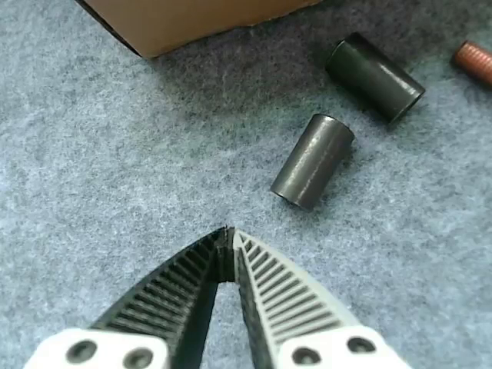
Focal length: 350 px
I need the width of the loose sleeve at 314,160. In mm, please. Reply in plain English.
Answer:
16 millimeters, roughly.
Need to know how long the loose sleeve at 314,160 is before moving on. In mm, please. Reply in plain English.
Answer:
Roughly 33 millimeters.
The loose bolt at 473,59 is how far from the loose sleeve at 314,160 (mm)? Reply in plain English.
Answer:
Best guess: 66 millimeters.
